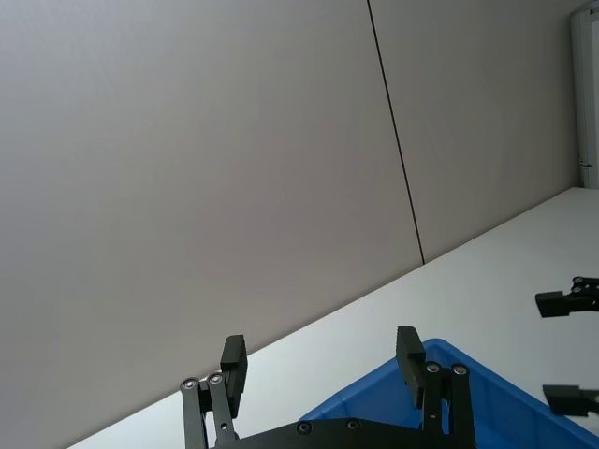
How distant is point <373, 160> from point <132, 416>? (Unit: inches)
20.4

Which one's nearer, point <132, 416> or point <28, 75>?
point <28, 75>

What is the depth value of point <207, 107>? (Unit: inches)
19.4

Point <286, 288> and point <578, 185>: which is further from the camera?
point <578, 185>

